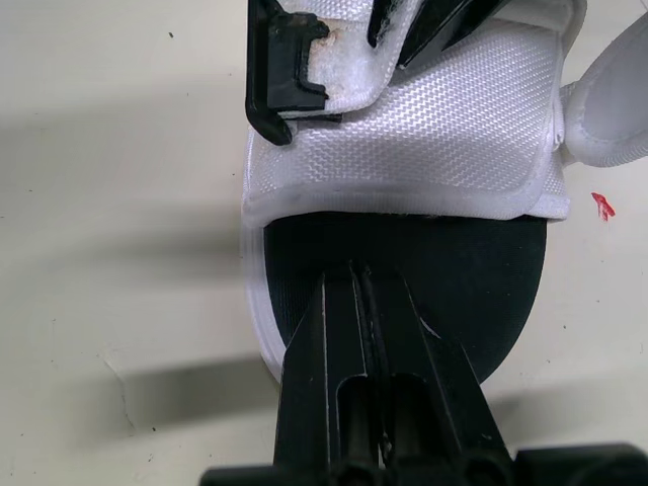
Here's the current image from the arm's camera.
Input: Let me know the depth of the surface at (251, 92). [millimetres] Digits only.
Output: 78
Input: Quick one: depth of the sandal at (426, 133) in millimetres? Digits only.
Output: 90
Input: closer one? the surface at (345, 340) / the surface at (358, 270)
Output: surface at (345, 340)
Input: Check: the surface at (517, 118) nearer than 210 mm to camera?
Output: Yes
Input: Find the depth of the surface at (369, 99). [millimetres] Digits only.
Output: 82
